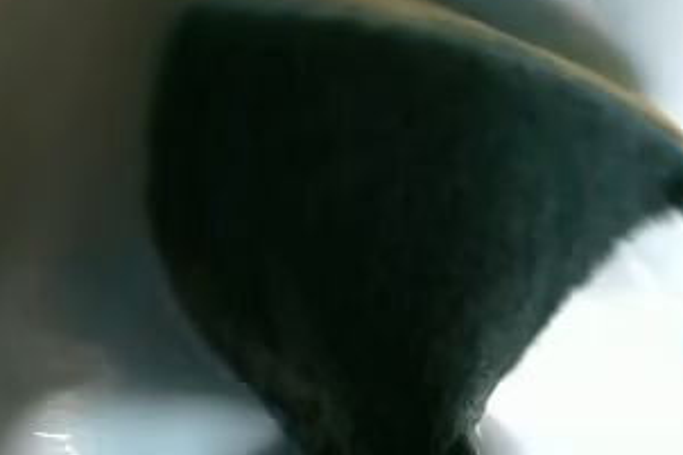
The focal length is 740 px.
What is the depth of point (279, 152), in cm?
9.5
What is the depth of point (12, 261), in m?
0.10
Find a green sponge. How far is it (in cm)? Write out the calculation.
Location: (408, 173)
Endpoints: (218, 352), (515, 38)
Apparent size = √((515 - 218)² + (352 - 38)²) = 432 px
Real size ≈ 5.9 cm
Distance = focal length × real size / apparent size = 740 × 5.9 / 432 = 10.1 cm
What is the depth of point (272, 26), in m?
0.09
